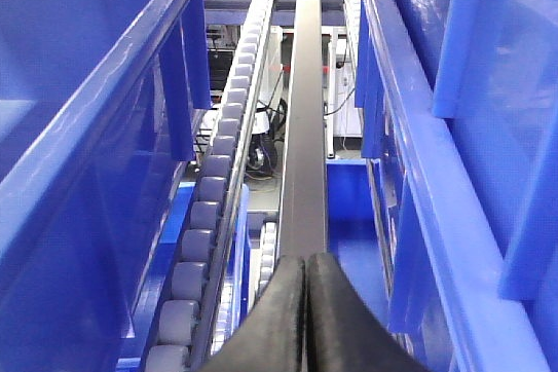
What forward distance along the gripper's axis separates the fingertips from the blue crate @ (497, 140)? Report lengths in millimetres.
62
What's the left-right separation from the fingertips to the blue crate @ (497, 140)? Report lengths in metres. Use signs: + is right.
0.066
